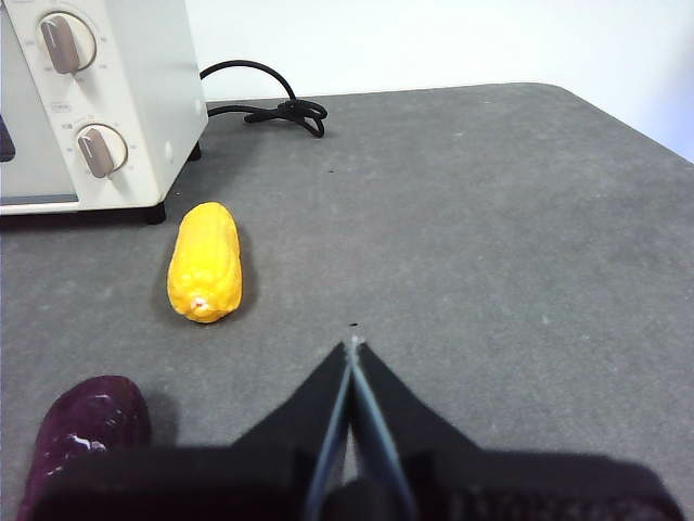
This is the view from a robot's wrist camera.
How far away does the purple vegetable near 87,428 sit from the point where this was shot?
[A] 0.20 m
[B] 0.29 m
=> A
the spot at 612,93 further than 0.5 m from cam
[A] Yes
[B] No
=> A
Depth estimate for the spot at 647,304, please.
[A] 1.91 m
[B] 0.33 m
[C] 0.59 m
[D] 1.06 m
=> B
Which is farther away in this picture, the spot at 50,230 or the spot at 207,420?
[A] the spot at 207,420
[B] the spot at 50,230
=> B
